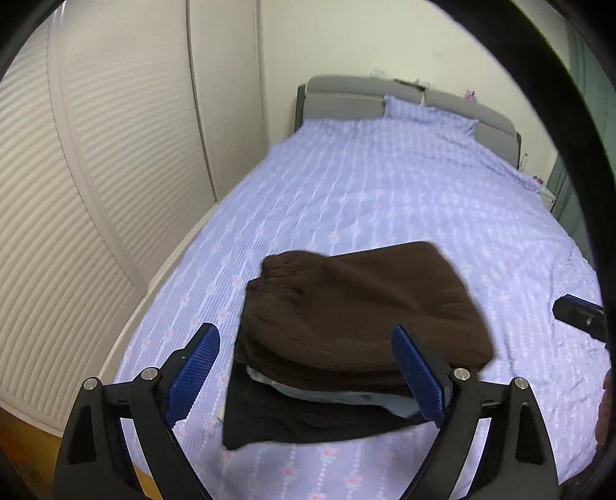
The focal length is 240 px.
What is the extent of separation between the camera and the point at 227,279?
494mm

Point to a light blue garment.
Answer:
(327,396)

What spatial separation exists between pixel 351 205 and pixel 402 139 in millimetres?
749

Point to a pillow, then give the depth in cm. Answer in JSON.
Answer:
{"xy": [427, 112], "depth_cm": 121.8}

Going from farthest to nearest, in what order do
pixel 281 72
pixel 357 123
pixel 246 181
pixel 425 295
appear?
pixel 281 72 > pixel 357 123 > pixel 246 181 > pixel 425 295

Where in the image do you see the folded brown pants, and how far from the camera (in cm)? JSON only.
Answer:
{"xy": [358, 308], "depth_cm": 21.4}

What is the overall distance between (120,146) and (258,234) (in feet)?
2.520

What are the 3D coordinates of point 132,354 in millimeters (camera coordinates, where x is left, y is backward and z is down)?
(348, -358, 186)

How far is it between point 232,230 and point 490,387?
24.79 inches

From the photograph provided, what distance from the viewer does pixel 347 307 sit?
0.216 m

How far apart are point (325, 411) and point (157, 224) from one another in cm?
117.2

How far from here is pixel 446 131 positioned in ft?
3.652

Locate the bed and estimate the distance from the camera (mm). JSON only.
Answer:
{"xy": [404, 185], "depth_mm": 785}

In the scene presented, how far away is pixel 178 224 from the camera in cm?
120.4

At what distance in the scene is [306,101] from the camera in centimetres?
144.8

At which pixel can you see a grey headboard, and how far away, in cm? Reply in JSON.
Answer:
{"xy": [339, 96], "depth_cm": 137.2}

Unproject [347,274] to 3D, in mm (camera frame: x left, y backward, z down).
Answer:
(-41, -232, 13)

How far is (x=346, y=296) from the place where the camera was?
0.223 metres

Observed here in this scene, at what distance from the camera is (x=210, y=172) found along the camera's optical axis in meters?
1.378

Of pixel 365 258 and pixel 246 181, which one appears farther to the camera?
pixel 246 181

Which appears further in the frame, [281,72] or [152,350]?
[281,72]

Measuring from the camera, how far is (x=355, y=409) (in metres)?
0.273
